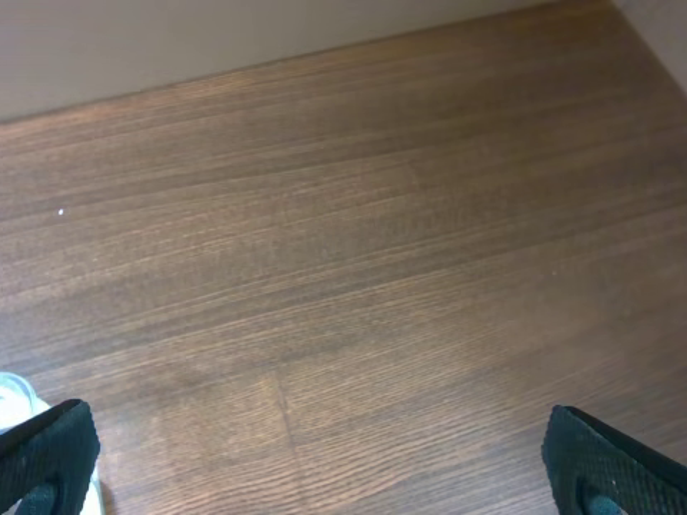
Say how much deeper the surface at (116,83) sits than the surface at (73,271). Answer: ~2.2 in
